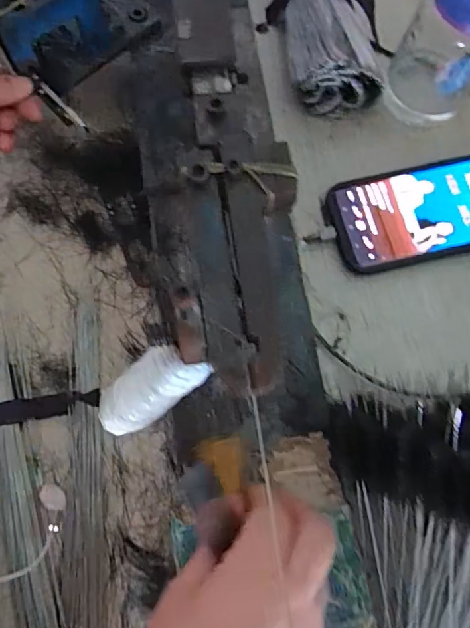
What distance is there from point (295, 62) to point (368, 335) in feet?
0.745

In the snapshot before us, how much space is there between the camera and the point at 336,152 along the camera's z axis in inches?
15.36

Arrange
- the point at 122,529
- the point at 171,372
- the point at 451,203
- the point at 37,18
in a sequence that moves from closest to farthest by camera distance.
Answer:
1. the point at 171,372
2. the point at 37,18
3. the point at 122,529
4. the point at 451,203

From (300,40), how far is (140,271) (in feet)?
0.764

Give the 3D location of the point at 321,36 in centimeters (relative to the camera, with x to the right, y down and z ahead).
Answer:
(7.0, -22.4, 35.0)

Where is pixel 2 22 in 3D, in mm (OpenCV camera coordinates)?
(-138, -173, 261)

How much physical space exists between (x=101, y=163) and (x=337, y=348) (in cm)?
24.7

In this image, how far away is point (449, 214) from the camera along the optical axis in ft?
1.187

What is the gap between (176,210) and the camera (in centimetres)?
32.9

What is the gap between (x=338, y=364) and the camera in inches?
13.59

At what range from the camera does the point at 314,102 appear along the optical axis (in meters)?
0.379

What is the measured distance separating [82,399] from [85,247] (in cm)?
11.8

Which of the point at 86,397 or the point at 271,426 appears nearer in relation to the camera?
the point at 271,426

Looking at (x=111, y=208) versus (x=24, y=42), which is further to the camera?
(x=111, y=208)

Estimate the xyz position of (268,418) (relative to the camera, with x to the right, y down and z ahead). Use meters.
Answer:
(0.021, 0.065, 0.297)

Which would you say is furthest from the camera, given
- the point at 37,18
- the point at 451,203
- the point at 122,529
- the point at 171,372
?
the point at 451,203

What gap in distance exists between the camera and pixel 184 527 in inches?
11.19

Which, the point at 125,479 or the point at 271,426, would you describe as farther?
the point at 125,479

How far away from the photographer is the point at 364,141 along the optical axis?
388 mm

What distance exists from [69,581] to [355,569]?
0.185 metres

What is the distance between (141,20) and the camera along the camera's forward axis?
13.21 inches

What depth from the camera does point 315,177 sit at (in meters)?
0.391

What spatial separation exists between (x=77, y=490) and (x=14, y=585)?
0.067 metres
